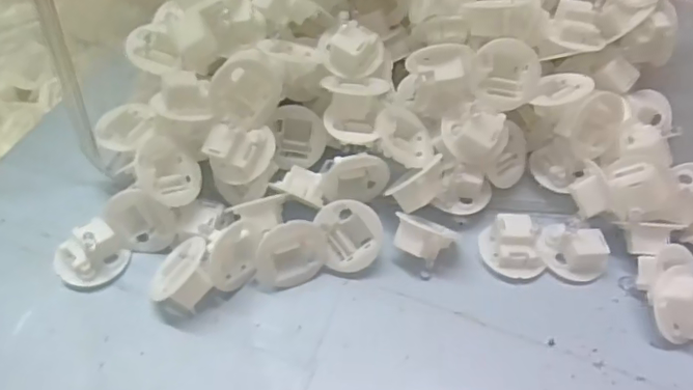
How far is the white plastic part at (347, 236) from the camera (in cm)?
27.9
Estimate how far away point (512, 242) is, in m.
0.273
